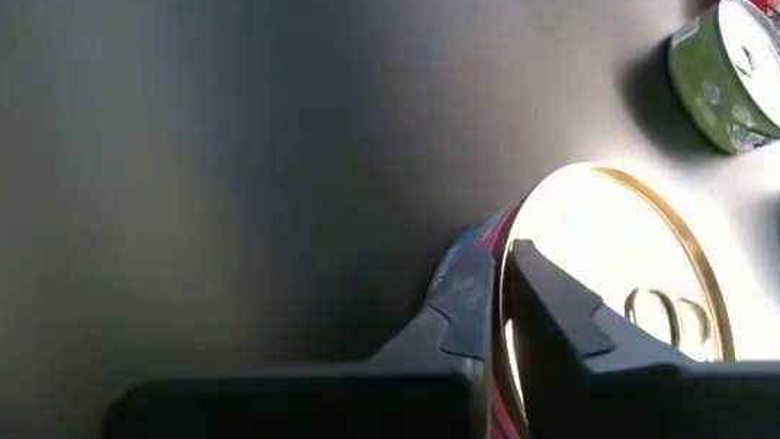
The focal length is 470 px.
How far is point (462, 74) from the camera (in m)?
0.157
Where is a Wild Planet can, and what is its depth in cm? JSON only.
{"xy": [735, 76], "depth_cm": 22.8}
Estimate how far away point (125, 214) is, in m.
0.095
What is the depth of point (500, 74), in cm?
16.7
